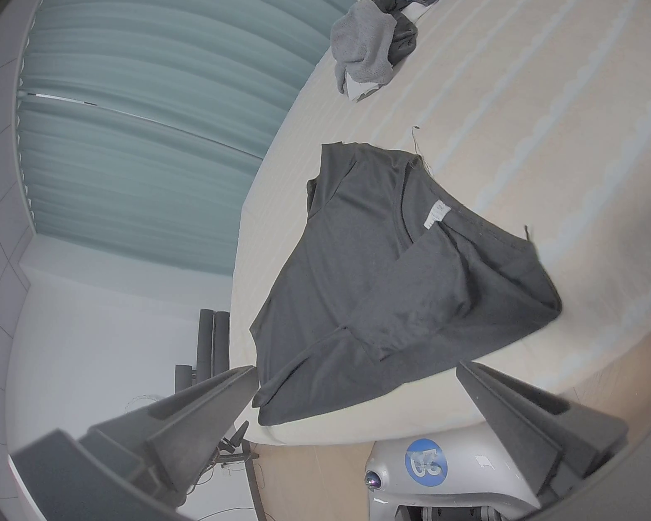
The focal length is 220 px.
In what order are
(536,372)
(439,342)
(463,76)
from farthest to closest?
(463,76), (439,342), (536,372)

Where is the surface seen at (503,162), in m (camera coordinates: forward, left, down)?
(0.146, -0.159, -0.091)

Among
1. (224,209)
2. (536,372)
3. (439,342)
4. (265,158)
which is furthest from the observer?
(224,209)

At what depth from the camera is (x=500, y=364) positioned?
11.9cm

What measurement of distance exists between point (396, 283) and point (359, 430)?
19.7cm

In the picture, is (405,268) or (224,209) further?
(224,209)

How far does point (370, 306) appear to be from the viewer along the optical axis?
0.244m

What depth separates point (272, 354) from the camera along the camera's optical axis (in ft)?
1.582

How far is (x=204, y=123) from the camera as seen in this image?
1.262 meters

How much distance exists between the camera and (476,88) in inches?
6.72

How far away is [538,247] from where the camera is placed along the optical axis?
0.115 meters

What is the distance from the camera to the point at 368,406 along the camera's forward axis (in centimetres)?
22.3

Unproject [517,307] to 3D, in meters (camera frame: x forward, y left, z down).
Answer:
(0.113, -0.132, 0.034)

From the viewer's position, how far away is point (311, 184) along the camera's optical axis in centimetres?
44.7

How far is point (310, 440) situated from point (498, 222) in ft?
1.477

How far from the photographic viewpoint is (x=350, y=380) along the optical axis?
24.9 centimetres

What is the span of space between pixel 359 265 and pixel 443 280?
128 mm

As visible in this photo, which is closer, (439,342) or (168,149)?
(439,342)

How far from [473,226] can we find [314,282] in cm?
27.1

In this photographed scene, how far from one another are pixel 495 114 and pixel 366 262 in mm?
230

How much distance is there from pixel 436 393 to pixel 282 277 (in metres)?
0.406

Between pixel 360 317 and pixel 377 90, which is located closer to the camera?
pixel 360 317

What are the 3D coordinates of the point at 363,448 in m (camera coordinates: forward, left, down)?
(0.701, -0.134, 0.771)
